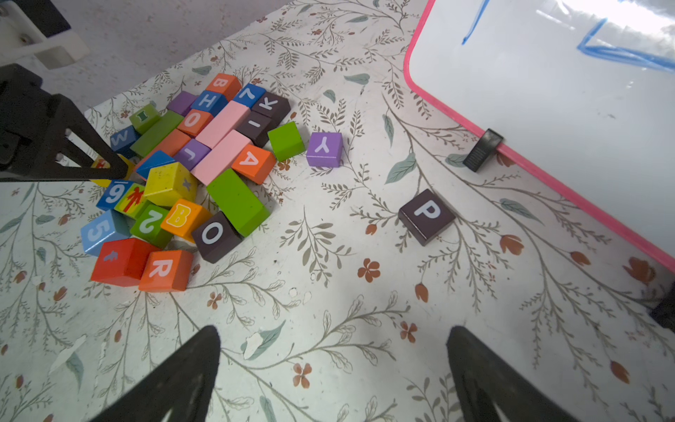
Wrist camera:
The pink bar @ column 235, row 112 and the green block @ column 242, row 207 differ in depth, and the closer of them is the green block.
A grasp on the green block @ column 242, row 207 requires a jaw opening of about 1 inch.
